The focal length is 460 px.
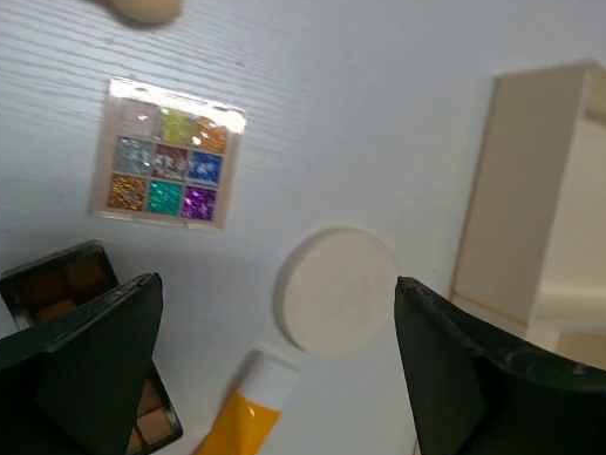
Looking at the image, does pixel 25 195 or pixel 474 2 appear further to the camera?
pixel 474 2

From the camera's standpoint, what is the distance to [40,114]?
8.58 inches

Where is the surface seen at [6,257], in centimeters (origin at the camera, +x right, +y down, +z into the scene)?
(-14.7, 1.5, 22.2)

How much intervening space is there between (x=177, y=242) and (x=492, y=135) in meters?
0.23

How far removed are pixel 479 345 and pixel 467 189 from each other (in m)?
0.28

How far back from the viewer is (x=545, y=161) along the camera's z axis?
29.6cm

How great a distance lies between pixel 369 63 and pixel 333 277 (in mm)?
137

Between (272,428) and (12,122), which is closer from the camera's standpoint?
(12,122)

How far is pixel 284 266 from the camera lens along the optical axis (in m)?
0.29

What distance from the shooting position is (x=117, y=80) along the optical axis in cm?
22.9

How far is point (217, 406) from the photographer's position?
289 millimetres

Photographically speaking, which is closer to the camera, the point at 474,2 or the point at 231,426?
the point at 231,426

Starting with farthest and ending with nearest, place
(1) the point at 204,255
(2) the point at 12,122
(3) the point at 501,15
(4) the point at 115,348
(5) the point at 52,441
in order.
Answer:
(3) the point at 501,15
(1) the point at 204,255
(2) the point at 12,122
(4) the point at 115,348
(5) the point at 52,441

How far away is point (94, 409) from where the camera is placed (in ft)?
0.33

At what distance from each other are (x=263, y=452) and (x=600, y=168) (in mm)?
368

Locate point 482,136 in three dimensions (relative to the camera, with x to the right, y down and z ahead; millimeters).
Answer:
(133, -67, 344)

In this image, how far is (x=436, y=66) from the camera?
1.031ft

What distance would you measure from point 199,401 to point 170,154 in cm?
15.3

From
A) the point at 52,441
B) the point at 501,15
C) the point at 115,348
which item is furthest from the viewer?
the point at 501,15

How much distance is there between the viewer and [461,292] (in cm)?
34.9

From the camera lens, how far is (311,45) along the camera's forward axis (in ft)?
0.89

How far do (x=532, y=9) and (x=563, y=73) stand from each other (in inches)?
3.28

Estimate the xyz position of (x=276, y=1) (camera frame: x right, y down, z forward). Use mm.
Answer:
(-15, -127, 259)
